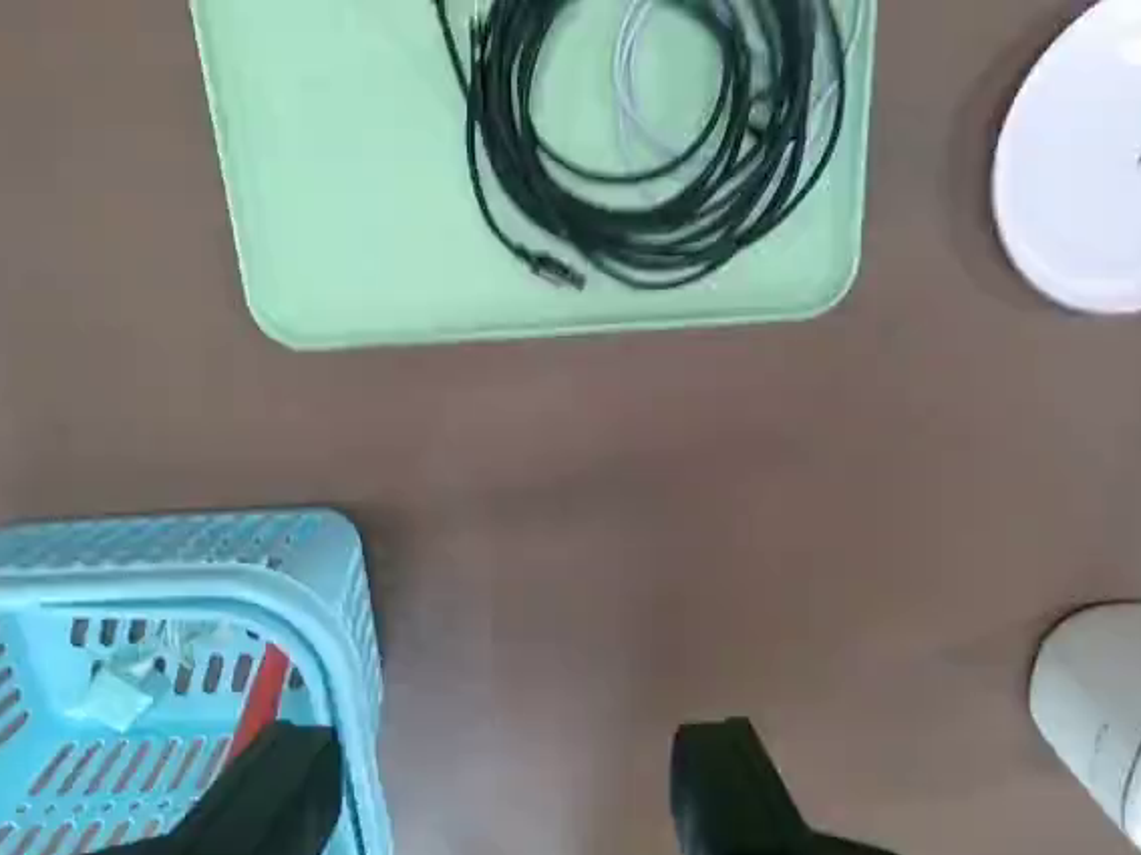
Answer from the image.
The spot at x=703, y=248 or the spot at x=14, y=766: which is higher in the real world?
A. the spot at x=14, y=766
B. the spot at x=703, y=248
A.
